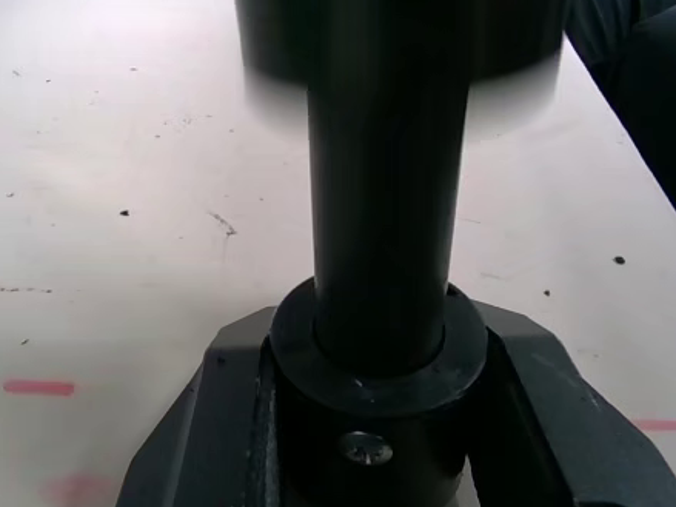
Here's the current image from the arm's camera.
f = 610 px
Where along the depth axis is the spot at pixel [154, 60], counting from the camera? In cm, please. Reply in plain English. -> About 17.9 cm.
Where along the depth axis is the spot at pixel [267, 463], counting from the camera? In cm, please. Reply in plain English. -> About 6.2 cm.
Where along the depth axis is the spot at pixel [277, 426], counting from the camera? In cm, please. Reply in plain English. -> About 7.4 cm.
Where along the depth axis is the spot at pixel [65, 310], counting from the camera? In cm, please. Reply in plain English. -> About 10.9 cm.
Where along the depth axis is the spot at pixel [524, 415], counting from the camera? In cm, please. Reply in plain English. -> About 6.6 cm.
